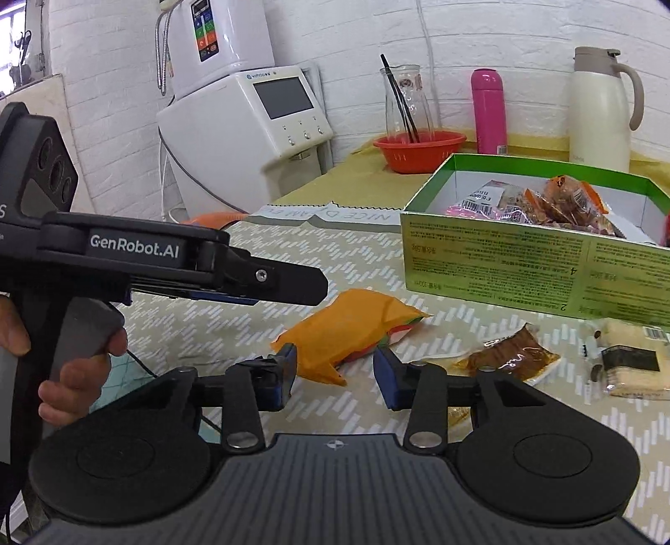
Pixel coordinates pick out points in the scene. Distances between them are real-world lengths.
From the point at (292,227) to the point at (84,207) it is seventy-six centimetres.
The real-world distance between the point at (547,457) and the point at (516,94) is approximately seventy centimetres.
Between the point at (407,326) and the point at (84,207), the one closer to the camera is the point at (407,326).
Between the point at (221,216) and the point at (527,177), the distance is seventy-one centimetres.
